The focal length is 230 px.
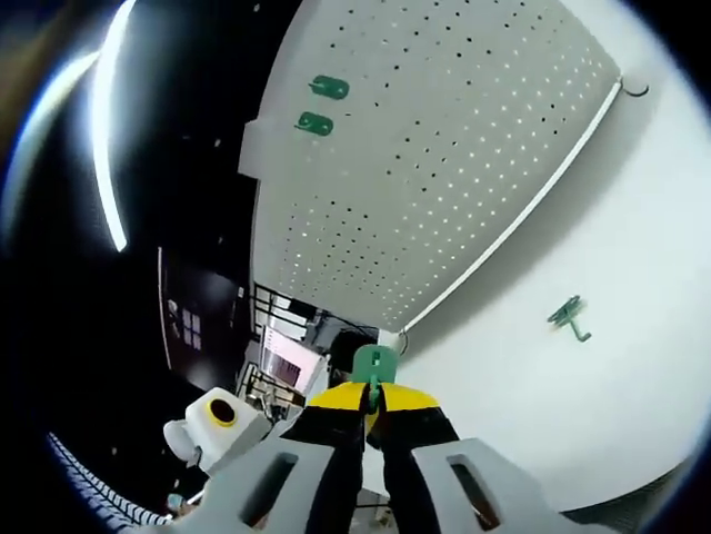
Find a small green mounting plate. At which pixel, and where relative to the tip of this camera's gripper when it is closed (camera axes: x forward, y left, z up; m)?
(376, 361), offset (0.004, 0.007, 0.004)

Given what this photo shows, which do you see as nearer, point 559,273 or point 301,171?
point 559,273

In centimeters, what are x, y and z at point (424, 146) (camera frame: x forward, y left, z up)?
(24.8, -6.6, 15.2)

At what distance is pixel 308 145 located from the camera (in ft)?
0.859

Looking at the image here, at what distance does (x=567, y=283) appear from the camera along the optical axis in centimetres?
19.0

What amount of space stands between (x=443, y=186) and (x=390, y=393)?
0.265 metres

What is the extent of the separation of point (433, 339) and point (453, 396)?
0.135 m

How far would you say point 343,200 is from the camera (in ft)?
1.045

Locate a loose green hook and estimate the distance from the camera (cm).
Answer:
[569,317], 17.4 cm

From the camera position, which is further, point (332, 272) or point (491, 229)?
point (332, 272)

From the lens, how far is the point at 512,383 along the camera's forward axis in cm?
21.4

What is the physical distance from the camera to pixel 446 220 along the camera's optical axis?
12.57 inches

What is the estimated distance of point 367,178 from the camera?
290mm

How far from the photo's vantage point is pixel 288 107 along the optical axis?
224mm

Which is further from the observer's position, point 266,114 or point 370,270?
point 266,114

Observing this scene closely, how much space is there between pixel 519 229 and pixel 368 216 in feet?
0.750

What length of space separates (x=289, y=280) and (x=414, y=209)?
293mm

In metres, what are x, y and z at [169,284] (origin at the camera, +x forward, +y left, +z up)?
(0.560, 0.655, -0.038)

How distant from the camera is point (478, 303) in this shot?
33.7 centimetres
